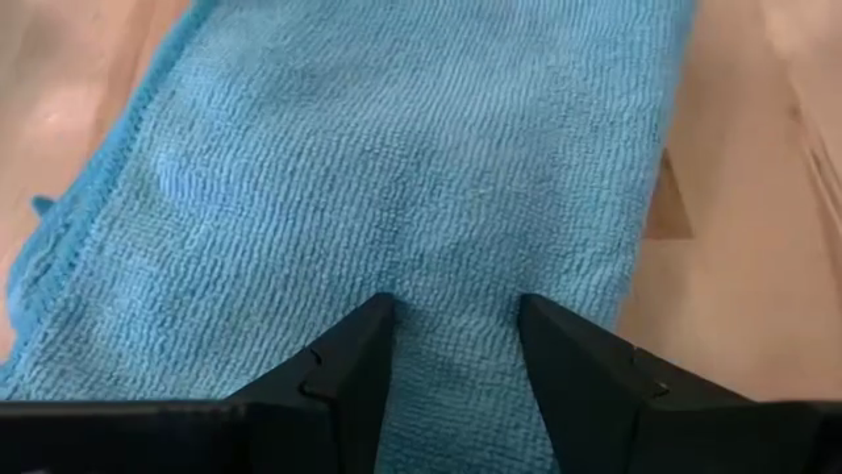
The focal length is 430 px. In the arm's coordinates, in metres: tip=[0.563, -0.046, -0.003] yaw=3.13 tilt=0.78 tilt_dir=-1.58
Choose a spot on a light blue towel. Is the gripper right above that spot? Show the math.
Light blue towel: at (363, 146)
Spot straight below the gripper: (463, 315)
Gap right in the image ≈ -0.028 m
Gap up in the image ≈ 0.045 m
Image right, in the arm's axes = (cos(yaw), sin(yaw)) = (cos(3.13), sin(3.13)) = (-1.000, 0.012)
Image up, in the arm's axes = (-sin(yaw), cos(yaw)) = (-0.012, -1.000)
Move = gap right × image right + gap up × image up = -0.028 × (-1.000, 0.012) + 0.045 × (-0.012, -1.000) = (0.027, -0.045) m
New position = tip + move = (0.563, -0.046) + (0.027, -0.045) = (0.590, -0.091) m
Length of the move = √(0.027² + (-0.045)²) = 0.052 m
Lined up (within 0.02 m)? 0.052 ≥ 0.02, so no
